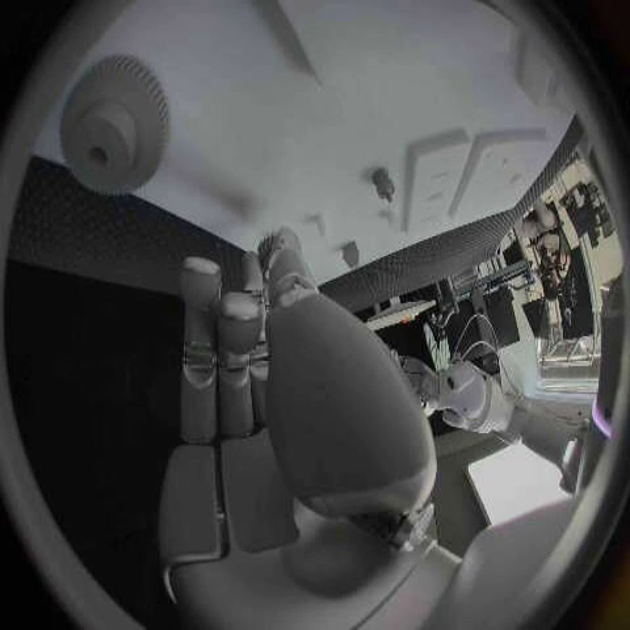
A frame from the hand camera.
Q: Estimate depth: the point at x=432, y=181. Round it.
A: 5 inches.
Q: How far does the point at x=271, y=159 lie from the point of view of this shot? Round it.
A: 4 inches.
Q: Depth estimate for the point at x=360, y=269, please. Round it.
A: 12 inches.
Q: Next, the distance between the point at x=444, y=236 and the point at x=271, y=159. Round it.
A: 11 inches.
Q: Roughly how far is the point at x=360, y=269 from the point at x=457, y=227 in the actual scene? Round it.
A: 7 inches.
